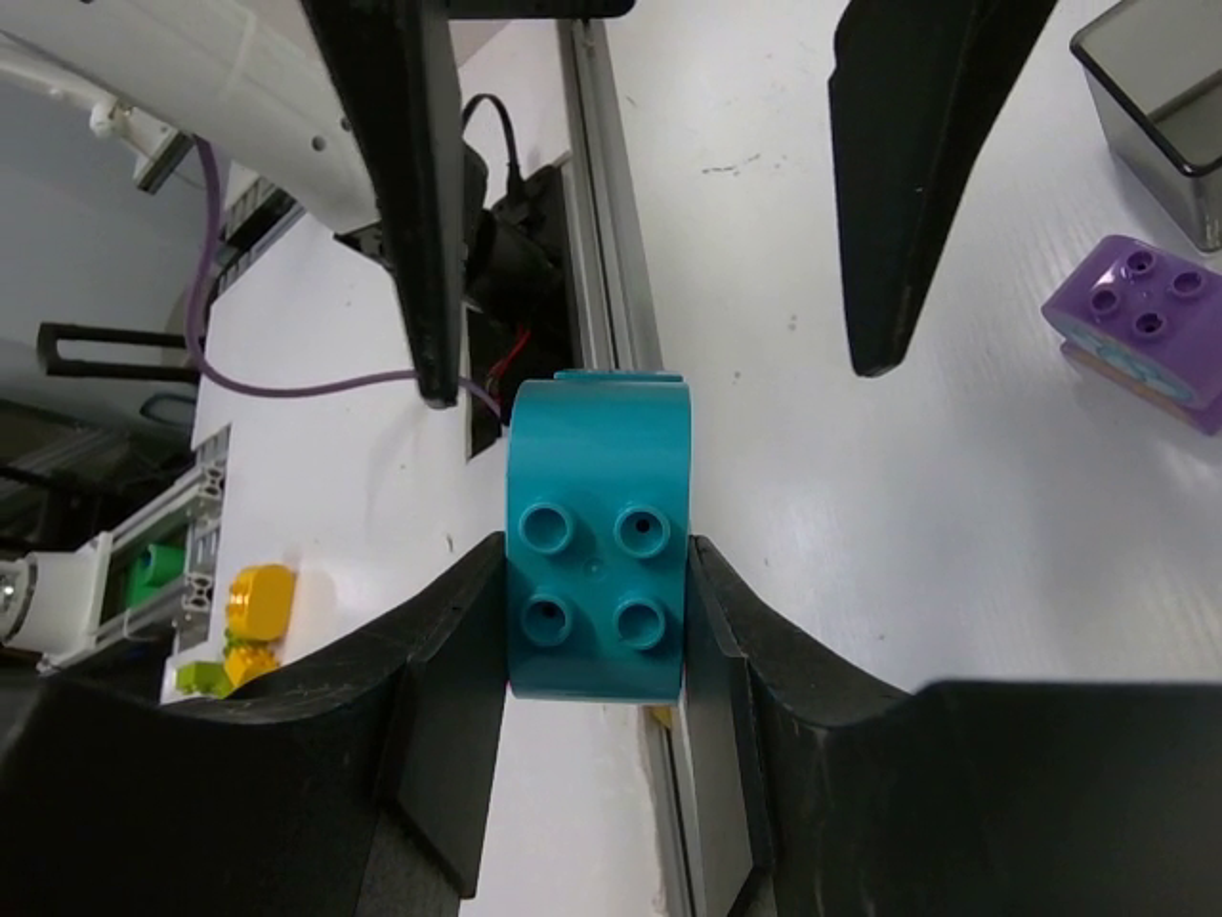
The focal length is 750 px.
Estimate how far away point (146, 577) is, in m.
0.808
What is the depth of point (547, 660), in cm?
13.2
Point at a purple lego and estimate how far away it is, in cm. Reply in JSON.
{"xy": [1135, 314], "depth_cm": 24.3}
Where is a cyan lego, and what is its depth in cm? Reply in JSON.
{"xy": [600, 440], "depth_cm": 13.1}
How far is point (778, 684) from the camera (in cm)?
7.5
